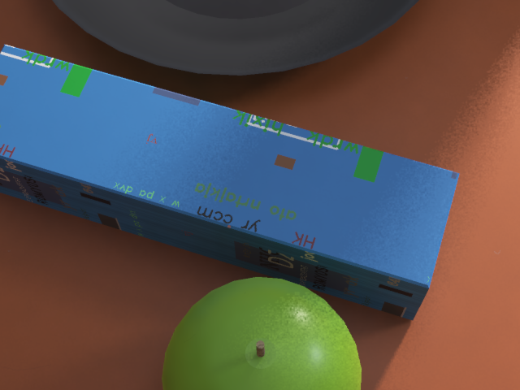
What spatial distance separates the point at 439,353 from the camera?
1.096 ft

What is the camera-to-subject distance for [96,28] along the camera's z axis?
1.211ft

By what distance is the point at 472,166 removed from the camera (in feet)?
1.21

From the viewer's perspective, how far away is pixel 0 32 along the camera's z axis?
39.8 cm

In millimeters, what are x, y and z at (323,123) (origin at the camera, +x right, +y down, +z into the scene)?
(27, -31, 377)

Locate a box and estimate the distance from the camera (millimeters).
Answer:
(222, 182), 321 millimeters

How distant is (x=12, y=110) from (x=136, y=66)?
7.2 cm

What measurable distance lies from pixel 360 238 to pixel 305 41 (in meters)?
0.10

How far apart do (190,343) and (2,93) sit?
129 millimetres

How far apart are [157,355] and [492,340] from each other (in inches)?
5.06

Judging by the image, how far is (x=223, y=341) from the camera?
27.5cm

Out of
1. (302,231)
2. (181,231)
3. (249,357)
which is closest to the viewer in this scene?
(249,357)

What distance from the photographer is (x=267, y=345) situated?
273 mm

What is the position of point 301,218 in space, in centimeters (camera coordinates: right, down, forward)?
(1.5, 0.9, 31.5)

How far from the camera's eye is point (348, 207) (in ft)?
1.04

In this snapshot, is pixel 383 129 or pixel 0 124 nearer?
pixel 0 124

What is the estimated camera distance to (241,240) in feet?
1.05

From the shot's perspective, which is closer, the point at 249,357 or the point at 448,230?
the point at 249,357
